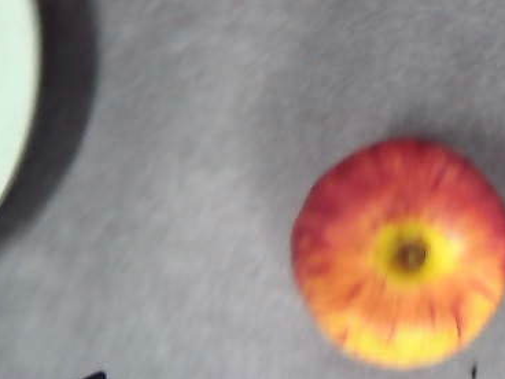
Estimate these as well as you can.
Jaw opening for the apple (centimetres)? 6.6
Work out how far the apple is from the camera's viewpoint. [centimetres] 18.2
